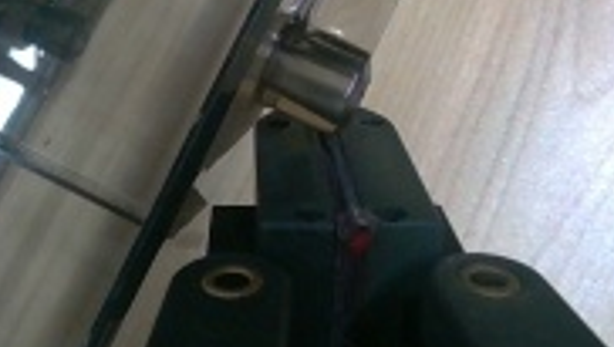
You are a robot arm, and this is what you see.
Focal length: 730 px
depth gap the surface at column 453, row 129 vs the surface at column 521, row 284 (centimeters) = 8.9
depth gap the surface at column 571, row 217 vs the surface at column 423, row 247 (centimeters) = 8.1
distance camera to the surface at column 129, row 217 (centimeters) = 16.7
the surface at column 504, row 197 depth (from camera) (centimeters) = 16.5
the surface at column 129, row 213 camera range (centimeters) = 16.7
